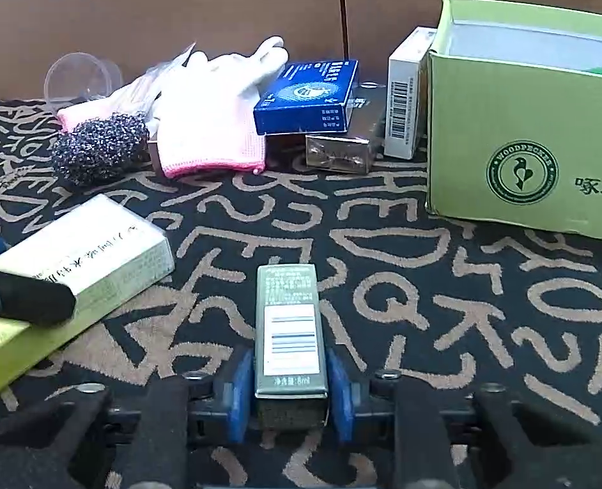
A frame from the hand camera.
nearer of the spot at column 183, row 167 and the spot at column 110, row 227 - the spot at column 110, row 227
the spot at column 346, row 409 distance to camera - 4 inches
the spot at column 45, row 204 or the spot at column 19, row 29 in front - the spot at column 45, row 204
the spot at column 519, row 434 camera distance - 3 inches
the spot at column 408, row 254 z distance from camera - 9 inches
